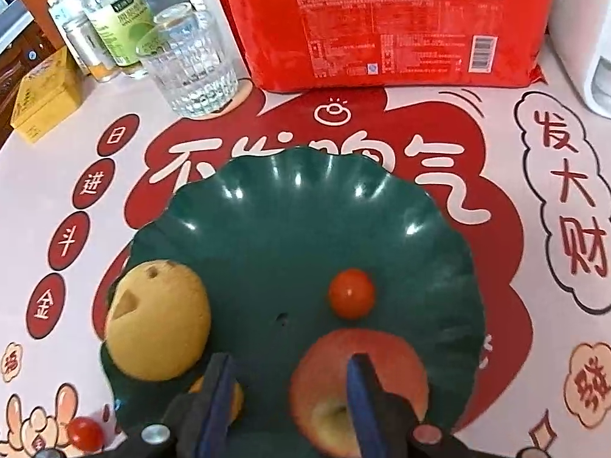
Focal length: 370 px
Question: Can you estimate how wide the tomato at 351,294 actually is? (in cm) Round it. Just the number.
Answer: 3

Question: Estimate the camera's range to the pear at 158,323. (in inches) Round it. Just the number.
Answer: 7

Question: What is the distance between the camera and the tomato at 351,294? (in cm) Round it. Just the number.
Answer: 20

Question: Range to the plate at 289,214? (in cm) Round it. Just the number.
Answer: 26

